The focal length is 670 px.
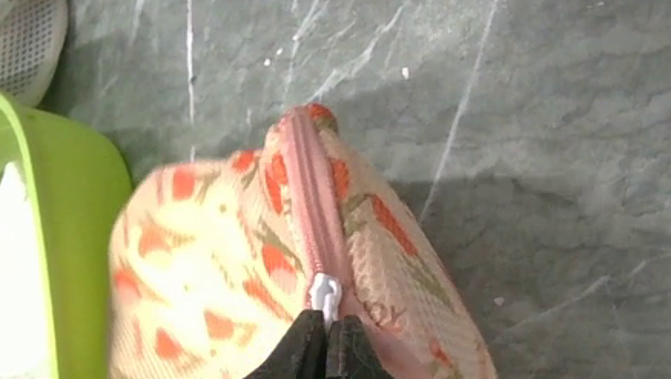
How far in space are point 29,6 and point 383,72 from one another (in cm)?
30.7

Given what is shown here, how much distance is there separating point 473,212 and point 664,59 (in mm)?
93

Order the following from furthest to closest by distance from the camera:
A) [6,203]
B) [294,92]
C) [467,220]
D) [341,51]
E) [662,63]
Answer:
[6,203] > [294,92] > [341,51] > [467,220] > [662,63]

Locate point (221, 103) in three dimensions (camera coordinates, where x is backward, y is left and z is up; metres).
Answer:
(-0.392, 0.065, 0.049)

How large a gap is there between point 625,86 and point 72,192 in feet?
1.027

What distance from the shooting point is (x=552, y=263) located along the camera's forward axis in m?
0.255

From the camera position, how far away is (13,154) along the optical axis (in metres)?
0.560

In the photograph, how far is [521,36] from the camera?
26.4cm

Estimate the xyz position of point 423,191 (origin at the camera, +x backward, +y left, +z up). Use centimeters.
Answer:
(-29.7, -3.9, -0.1)

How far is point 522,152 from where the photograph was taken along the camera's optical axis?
26.3 cm

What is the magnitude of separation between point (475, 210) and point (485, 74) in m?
0.056

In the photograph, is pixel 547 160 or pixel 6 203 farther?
pixel 6 203

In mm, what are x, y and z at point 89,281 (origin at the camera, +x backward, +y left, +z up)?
(-400, 147, -56)

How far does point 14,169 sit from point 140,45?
13.3cm

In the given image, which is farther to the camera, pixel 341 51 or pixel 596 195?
pixel 341 51

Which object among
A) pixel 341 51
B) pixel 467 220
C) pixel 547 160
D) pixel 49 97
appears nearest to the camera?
pixel 547 160

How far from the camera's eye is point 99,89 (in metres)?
0.488

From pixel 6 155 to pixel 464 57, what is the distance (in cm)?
44.3

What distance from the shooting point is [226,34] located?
0.388 metres

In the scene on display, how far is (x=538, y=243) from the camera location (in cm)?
25.9

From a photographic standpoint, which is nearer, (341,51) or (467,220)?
(467,220)

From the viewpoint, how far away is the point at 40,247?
0.379 metres

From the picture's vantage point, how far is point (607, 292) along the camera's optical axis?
24.0cm
